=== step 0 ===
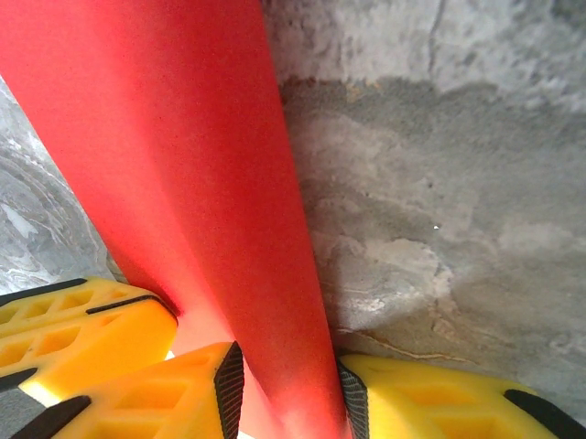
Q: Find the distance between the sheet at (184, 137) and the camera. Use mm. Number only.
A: 43
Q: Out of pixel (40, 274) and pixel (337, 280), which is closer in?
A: pixel (337, 280)
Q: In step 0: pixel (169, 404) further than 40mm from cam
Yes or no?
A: Yes.
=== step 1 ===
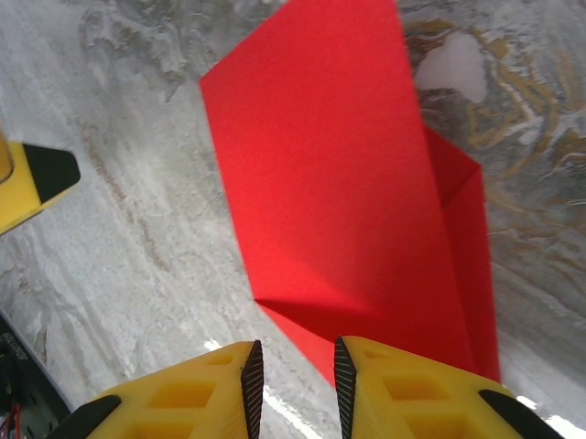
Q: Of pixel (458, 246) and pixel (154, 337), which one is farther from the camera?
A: pixel (154, 337)
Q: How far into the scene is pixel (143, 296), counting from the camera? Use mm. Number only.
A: 211
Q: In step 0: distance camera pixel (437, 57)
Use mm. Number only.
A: 35
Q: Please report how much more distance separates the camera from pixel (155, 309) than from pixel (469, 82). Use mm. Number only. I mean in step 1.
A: 102
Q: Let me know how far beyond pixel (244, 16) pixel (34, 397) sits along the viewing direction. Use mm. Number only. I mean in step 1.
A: 162
